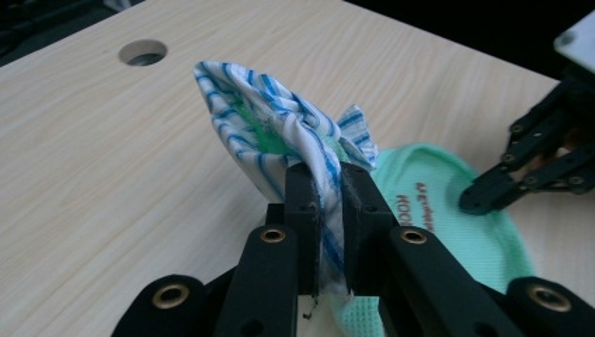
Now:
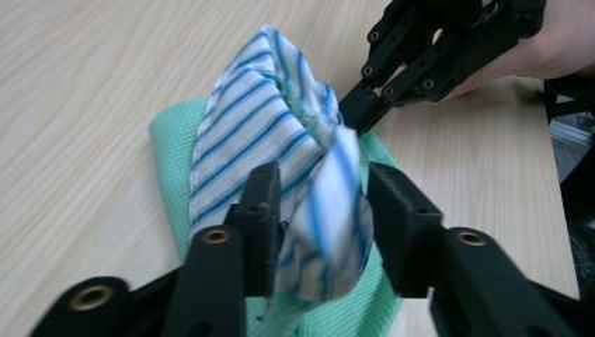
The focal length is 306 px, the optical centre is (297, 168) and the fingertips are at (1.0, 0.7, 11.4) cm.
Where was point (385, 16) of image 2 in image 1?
[530, 113]
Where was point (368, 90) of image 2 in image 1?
[507, 175]
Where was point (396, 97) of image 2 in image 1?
[538, 186]
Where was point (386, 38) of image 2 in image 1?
[530, 132]
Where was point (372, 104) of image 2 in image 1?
[511, 188]
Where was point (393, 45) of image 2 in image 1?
[537, 140]
